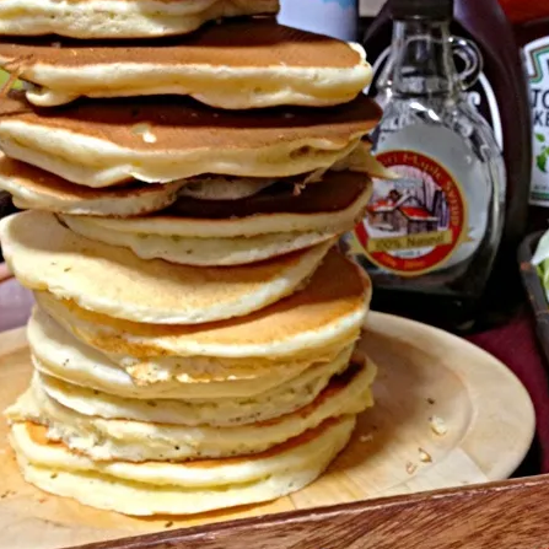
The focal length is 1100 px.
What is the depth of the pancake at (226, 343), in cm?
41.6
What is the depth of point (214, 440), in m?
0.442
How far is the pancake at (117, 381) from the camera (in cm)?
43.5
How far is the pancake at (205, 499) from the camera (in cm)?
44.3
